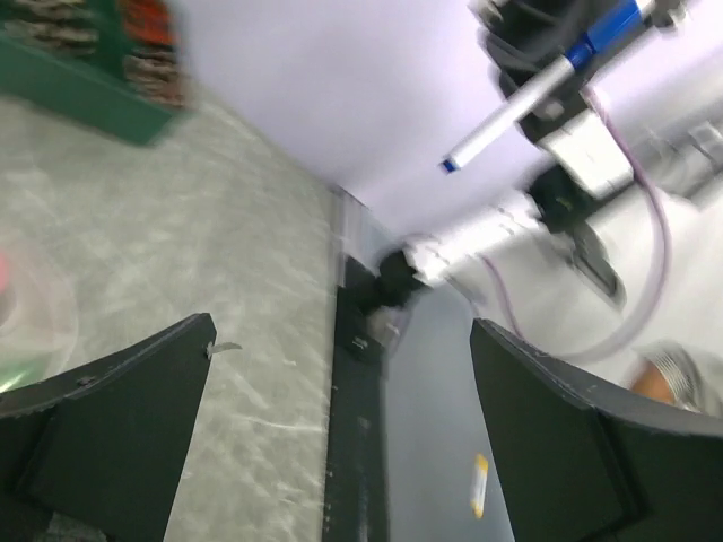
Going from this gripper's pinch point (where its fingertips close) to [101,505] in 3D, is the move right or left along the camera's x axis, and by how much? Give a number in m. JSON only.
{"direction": "left", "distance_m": 0.045}

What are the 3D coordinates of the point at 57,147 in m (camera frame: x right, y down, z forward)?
(-0.331, -0.138, 0.478)

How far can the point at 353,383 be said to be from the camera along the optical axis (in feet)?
2.215

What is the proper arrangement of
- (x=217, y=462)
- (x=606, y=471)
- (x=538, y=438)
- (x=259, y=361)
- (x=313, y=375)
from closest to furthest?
(x=606, y=471) < (x=538, y=438) < (x=217, y=462) < (x=259, y=361) < (x=313, y=375)

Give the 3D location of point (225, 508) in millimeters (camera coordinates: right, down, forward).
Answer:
(-135, 236, 441)

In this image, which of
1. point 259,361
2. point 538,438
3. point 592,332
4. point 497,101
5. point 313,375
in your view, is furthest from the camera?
point 592,332

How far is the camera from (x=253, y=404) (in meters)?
0.523

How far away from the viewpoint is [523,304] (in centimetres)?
146.0

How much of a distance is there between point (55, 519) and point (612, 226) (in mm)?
1391

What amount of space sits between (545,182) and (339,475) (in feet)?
1.557

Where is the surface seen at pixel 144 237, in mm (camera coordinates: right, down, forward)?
(-251, -42, 511)

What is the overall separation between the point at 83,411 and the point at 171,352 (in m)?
0.036

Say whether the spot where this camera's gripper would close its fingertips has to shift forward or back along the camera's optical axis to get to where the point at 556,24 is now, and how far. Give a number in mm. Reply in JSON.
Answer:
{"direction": "forward", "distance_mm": 55}

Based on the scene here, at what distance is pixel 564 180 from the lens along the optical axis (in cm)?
57.3

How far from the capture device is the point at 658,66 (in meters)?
0.793

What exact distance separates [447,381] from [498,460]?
2.729ft

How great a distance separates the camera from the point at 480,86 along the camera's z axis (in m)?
0.789

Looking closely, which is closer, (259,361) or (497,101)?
(259,361)

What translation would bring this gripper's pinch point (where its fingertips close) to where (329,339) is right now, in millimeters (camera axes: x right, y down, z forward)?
(-42, 83, 536)

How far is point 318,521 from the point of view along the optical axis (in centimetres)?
51.7

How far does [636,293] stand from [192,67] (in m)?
1.413

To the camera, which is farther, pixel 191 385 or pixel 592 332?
pixel 592 332

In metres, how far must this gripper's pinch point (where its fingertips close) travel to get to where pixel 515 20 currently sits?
0.198

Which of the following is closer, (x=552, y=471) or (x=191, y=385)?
(x=552, y=471)

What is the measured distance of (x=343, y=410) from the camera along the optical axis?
0.633m

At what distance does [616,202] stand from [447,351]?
517 mm

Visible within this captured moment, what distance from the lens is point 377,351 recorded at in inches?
29.95
